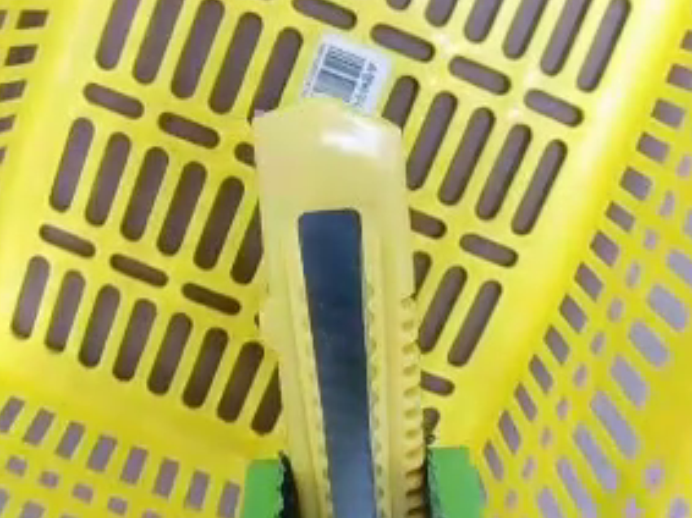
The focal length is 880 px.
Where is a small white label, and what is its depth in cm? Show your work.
Location: (348, 74)
Opposite edges: (314, 62), (383, 87)
Span in the image = √((383 − 314)² + (87 − 62)²) = 73 px
True span ≈ 2.4 cm
Depth = focal length × true span / span in the image = 880 × 2.4 / 73 = 28.9 cm
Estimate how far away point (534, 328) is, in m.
0.309
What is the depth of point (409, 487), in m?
0.135
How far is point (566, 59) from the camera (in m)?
0.285
